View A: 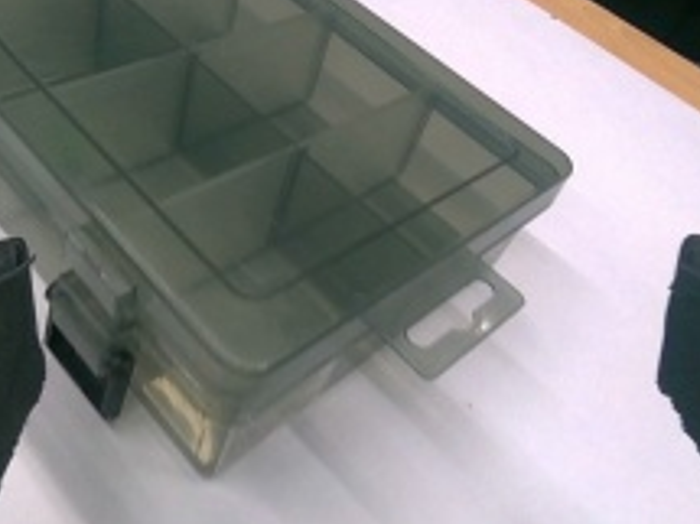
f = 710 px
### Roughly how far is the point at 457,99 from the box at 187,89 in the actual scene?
8.5 centimetres.

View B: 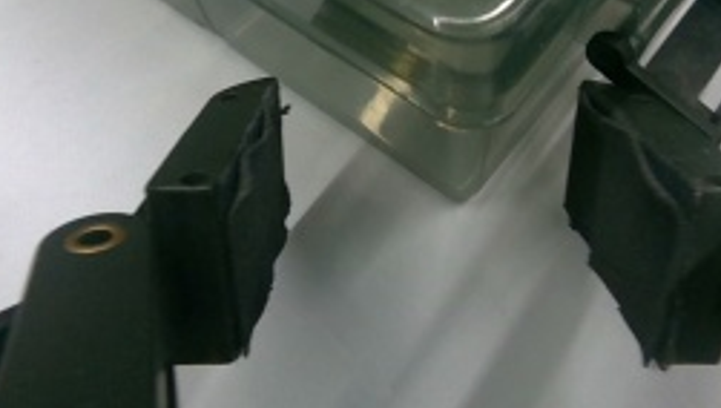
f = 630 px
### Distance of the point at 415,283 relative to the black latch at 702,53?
6.0 centimetres.

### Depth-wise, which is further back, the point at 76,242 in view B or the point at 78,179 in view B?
The point at 78,179 in view B.

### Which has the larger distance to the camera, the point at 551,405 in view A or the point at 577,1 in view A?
The point at 577,1 in view A.

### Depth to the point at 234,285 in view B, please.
7.4 centimetres.

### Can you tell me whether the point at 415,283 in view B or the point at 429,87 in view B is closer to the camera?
The point at 429,87 in view B.

